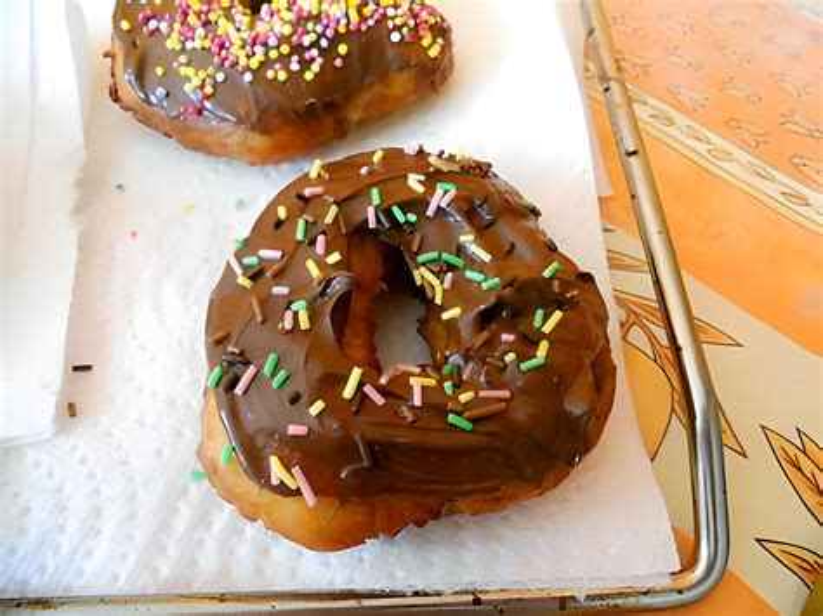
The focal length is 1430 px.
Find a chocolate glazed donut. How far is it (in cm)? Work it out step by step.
Pixel: (401, 415)
Edges: (200, 446), (585, 273)
Apparent span = √((585 - 200)² + (446 - 273)²) = 422 px
Actual span ≈ 9.0 cm
Depth = focal length × actual span / apparent span = 1430 × 9.0 / 422 = 30.5 cm
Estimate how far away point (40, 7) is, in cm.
37.7
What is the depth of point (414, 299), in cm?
34.2
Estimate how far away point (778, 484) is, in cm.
33.8
